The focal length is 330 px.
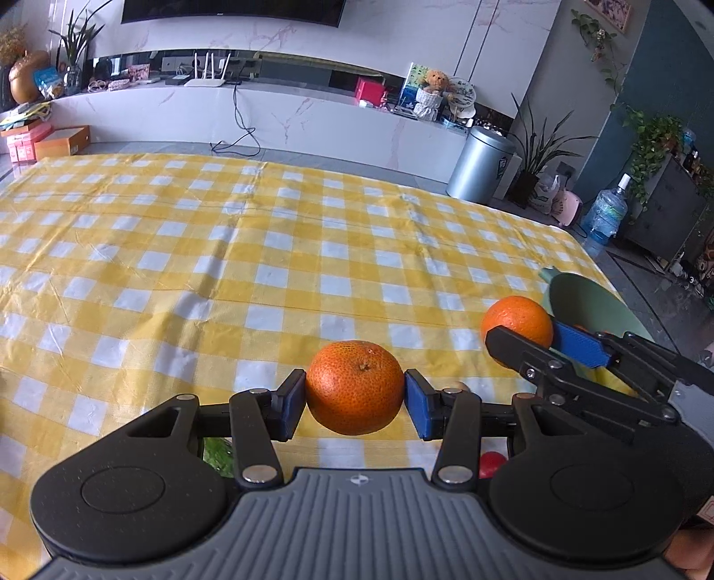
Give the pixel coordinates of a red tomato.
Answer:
(491, 464)

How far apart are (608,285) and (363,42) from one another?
1.652 meters

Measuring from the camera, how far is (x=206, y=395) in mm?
211

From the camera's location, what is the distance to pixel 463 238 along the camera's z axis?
1.544ft

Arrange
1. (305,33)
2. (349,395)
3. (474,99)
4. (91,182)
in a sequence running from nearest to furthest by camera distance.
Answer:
(349,395), (91,182), (305,33), (474,99)

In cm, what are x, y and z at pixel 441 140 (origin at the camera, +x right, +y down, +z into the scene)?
(44.2, -83.9, 160.2)

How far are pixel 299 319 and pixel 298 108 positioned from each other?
4.900ft

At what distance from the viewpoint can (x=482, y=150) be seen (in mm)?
1432

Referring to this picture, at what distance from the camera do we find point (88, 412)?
0.167 metres

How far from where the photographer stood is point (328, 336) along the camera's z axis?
11.00 inches

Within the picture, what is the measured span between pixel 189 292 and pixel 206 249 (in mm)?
66

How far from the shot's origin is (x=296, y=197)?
1.409ft

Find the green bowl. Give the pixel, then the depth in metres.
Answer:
[589,300], 0.330 metres

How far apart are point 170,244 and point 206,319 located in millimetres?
115

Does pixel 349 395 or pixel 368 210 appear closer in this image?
pixel 349 395

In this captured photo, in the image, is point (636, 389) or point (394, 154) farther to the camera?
point (394, 154)

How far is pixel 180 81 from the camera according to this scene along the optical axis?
1268mm

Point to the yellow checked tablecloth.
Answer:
(267, 267)

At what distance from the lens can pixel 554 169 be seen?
2014 mm

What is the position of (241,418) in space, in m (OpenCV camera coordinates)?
(-0.032, 0.033, 0.084)

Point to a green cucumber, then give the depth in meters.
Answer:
[218,458], 0.152 meters

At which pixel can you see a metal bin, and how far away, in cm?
(479, 166), 148.3 cm
